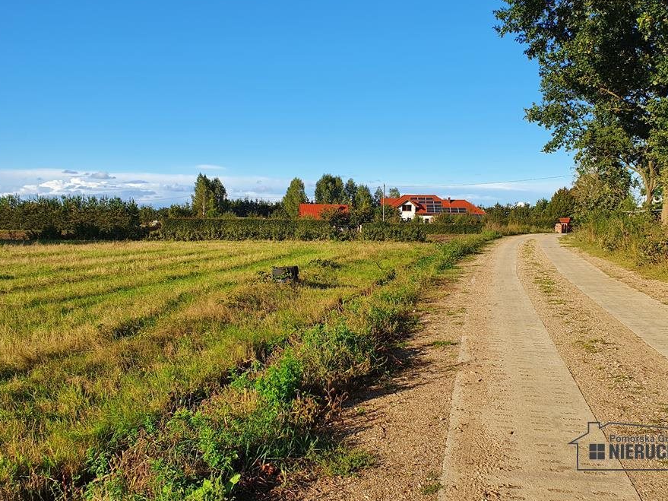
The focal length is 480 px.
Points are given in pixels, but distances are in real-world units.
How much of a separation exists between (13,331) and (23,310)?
7.03 feet

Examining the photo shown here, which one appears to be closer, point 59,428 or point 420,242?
point 59,428

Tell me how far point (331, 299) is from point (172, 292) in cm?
450

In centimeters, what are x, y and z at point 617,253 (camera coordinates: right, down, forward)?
(1257, 13, 2223)

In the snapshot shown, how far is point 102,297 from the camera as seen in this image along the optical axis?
38.9 feet

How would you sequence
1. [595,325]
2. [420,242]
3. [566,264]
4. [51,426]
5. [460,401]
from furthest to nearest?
[420,242] > [566,264] > [595,325] > [460,401] > [51,426]

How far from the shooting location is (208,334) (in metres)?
7.98

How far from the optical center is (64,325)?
28.2 ft

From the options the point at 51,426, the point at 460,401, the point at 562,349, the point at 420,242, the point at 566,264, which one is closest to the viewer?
the point at 51,426

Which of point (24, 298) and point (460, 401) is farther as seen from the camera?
point (24, 298)

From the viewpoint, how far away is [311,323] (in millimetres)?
8922

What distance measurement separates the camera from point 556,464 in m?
3.76

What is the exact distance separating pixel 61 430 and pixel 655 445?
5.12 m

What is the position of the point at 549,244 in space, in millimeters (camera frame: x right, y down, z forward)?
(15668, -447, 36048)

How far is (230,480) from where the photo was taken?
10.3ft

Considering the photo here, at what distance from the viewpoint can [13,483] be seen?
3308mm

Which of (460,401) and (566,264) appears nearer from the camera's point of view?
(460,401)

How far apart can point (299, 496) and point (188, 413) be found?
1441 millimetres

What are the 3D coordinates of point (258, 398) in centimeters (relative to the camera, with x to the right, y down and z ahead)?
(-76, 146, 466)

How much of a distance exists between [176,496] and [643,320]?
29.3ft

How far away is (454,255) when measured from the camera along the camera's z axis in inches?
952

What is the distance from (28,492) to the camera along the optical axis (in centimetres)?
332

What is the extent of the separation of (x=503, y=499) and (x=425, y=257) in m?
20.5
